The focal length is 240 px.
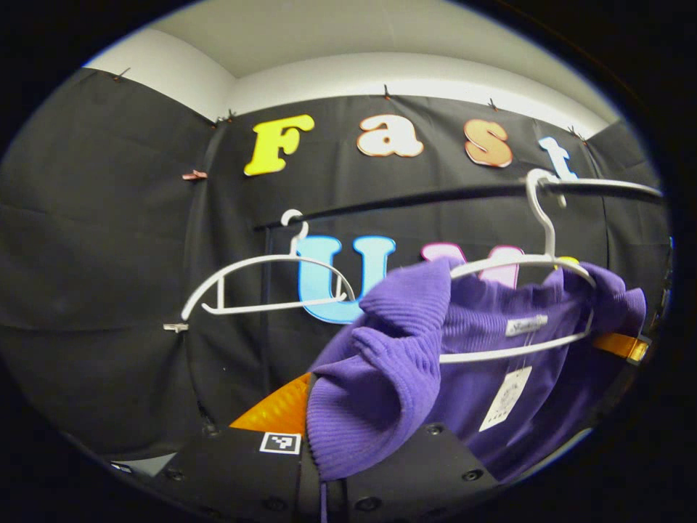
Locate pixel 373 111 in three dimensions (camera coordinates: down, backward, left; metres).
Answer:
(-0.725, -0.800, -0.128)

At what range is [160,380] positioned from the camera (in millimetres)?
608

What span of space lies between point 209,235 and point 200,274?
0.199 m

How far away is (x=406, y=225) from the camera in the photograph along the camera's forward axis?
0.736 meters

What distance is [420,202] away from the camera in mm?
251

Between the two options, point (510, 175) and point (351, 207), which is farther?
point (510, 175)

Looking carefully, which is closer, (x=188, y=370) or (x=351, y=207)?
(x=351, y=207)

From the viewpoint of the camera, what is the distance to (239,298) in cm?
82.3

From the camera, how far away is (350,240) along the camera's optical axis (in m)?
0.762

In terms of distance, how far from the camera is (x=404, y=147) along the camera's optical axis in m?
0.754

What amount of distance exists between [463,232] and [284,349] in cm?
77.4

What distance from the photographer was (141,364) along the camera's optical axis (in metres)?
0.545

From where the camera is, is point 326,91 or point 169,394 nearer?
point 169,394

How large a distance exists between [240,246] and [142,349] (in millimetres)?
640

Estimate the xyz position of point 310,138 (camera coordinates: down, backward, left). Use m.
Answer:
(-0.575, -0.823, 0.142)

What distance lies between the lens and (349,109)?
818mm

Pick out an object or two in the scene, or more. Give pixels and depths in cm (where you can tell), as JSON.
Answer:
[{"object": "purple sweater", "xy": [382, 378]}, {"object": "white hanger", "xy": [523, 261]}, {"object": "black rail", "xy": [411, 200], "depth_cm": 25.6}]

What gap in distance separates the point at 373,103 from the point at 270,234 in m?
0.852
